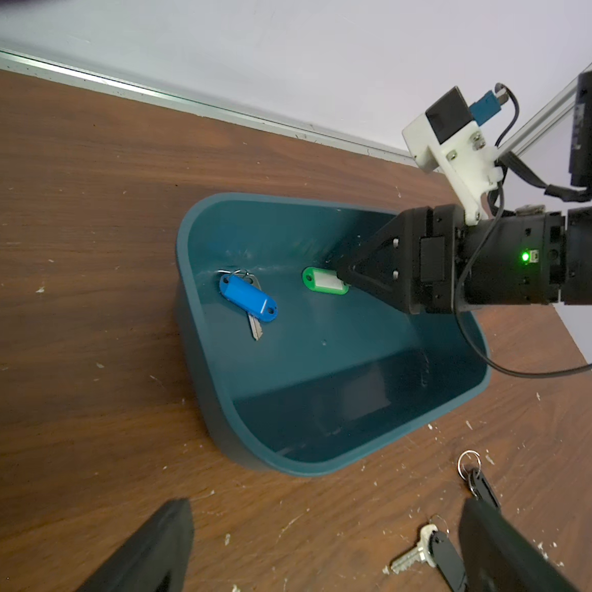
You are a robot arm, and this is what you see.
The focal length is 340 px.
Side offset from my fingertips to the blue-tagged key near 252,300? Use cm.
Estimate: 5.1 centimetres to the left.
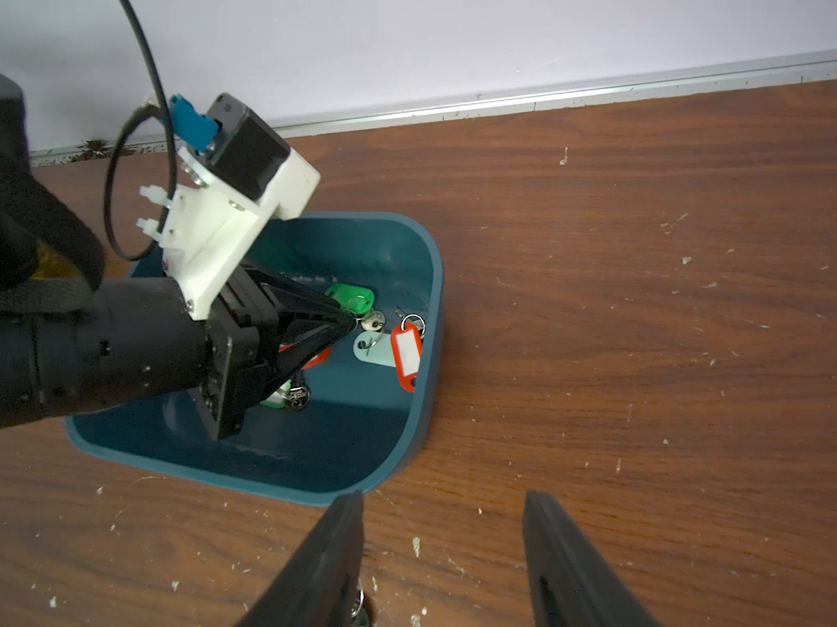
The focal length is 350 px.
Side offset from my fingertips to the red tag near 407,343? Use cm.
Estimate: 1.4 centimetres to the left.
